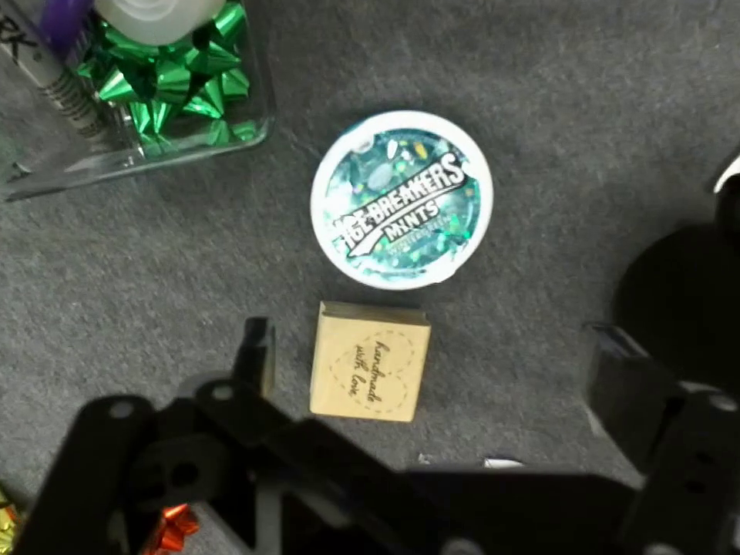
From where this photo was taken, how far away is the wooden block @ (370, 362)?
From the viewpoint of this photo, the wooden block @ (370, 362) is 0.264 meters away.

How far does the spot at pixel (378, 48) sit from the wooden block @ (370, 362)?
In the real scene, the wooden block @ (370, 362) and the spot at pixel (378, 48) are separated by 0.138 meters, point to point.

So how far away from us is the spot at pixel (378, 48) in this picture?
In this image, the depth of the spot at pixel (378, 48) is roughly 0.237 meters.

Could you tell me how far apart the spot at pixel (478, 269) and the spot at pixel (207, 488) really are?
The segment joining the spot at pixel (478, 269) and the spot at pixel (207, 488) has a length of 0.190 meters.

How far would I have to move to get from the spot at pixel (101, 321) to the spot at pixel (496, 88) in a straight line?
Between the spot at pixel (101, 321) and the spot at pixel (496, 88), the distance is 0.216 meters.

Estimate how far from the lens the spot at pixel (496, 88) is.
From the lens, the spot at pixel (496, 88) is about 0.246 meters away.

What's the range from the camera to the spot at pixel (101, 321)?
The estimated depth of the spot at pixel (101, 321) from the camera is 0.274 meters.

